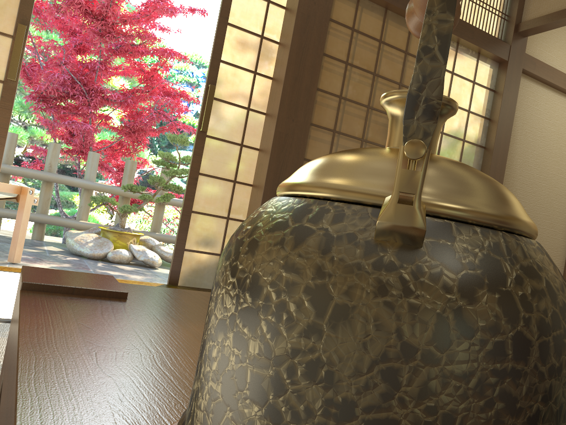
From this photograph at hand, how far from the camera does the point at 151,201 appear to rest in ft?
16.5

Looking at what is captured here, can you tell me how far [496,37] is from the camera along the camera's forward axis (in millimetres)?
4219

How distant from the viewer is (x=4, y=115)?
8.67 ft

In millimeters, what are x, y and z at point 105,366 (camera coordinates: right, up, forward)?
(-140, -122, 389)

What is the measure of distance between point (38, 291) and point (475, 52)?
13.9 ft

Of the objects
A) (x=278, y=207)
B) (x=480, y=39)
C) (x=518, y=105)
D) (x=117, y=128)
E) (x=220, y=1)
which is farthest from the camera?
(x=220, y=1)

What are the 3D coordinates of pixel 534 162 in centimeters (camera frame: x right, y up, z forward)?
(232, 46, 452)

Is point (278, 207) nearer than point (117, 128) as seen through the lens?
Yes

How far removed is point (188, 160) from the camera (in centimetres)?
501

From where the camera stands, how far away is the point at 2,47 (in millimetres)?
2628

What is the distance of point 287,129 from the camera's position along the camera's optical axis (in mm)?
3227

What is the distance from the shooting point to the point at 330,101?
348 cm

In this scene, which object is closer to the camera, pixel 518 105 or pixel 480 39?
pixel 480 39

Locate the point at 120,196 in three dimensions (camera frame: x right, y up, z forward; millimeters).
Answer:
(-1819, 182, 5476)

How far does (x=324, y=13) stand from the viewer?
10.8 ft

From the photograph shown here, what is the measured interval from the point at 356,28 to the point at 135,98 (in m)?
3.24

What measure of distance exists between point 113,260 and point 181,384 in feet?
13.8

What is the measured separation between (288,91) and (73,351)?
2955 millimetres

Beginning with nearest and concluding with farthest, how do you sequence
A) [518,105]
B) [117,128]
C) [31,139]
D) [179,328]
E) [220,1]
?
[179,328] < [518,105] < [117,128] < [31,139] < [220,1]

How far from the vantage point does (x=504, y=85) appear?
4174mm

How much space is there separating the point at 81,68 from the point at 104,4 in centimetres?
100

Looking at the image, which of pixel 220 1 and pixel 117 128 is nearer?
pixel 117 128

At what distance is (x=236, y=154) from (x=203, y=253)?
0.69 m
